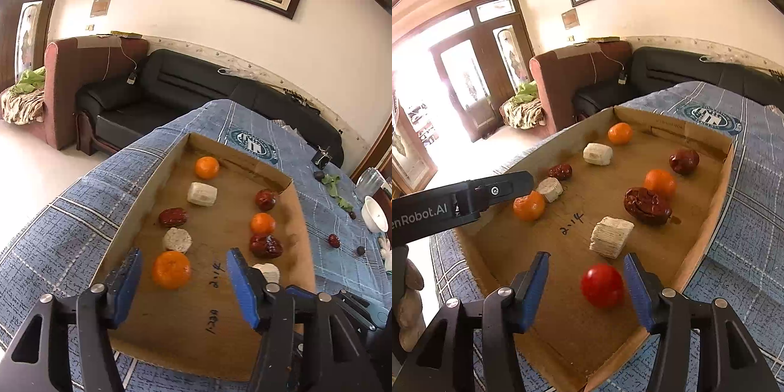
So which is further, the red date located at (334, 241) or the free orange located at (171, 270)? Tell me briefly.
The red date is further.

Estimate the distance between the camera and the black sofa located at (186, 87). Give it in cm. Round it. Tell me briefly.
128 centimeters from the camera.

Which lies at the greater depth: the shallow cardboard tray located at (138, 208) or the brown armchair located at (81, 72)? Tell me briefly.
Looks like the brown armchair.

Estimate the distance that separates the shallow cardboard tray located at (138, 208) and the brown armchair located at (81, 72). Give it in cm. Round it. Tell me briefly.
About 137 centimeters.

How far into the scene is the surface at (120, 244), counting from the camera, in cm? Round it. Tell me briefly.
It's roughly 14 centimeters from the lens.

